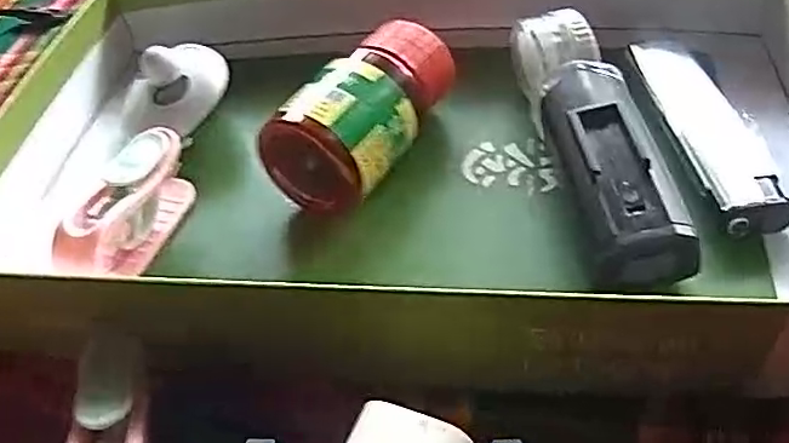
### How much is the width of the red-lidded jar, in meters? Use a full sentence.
The real-world width of the red-lidded jar is close to 0.030 meters.

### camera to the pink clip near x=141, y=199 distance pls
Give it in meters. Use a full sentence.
In camera coordinates, the pink clip near x=141, y=199 has a depth of 0.186 meters.

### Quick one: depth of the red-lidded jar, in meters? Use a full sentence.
The image puts the red-lidded jar at a depth of 0.179 meters.

